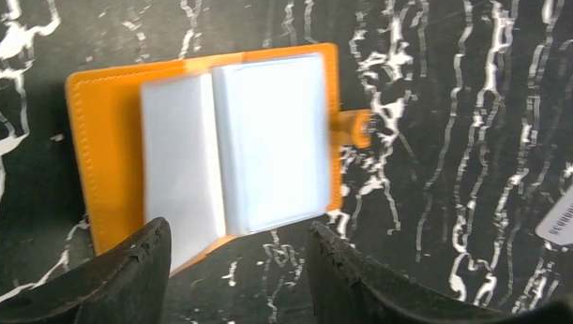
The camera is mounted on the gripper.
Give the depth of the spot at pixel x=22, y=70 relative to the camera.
It's about 16.8 centimeters away.
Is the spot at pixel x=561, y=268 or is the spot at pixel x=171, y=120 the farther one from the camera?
My answer is the spot at pixel x=561, y=268.
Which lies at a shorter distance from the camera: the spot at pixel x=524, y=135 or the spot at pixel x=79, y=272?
Pretty sure it's the spot at pixel x=79, y=272.
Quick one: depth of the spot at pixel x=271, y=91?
21.9 centimeters.
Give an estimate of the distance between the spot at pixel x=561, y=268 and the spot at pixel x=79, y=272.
It comes to 49.4 centimeters.
